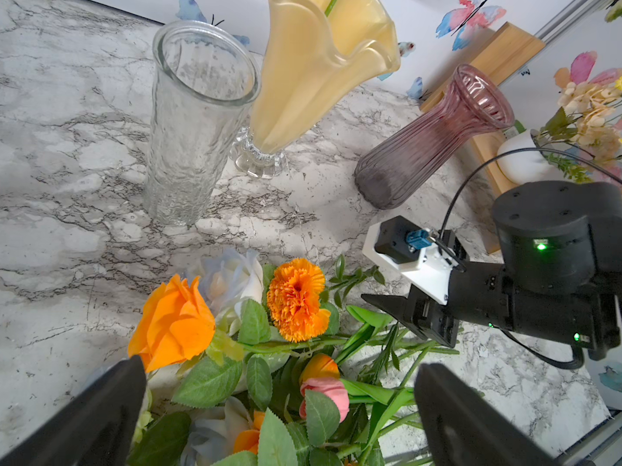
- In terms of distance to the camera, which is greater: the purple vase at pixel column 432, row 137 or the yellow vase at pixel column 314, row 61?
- The purple vase is deeper.
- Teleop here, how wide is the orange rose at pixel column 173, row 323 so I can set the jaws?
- 5.6 centimeters wide.
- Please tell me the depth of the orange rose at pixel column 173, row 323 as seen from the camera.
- Somewhere near 20.1 centimeters.
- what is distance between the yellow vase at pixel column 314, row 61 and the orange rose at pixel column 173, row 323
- Best guess: 22.2 centimeters.
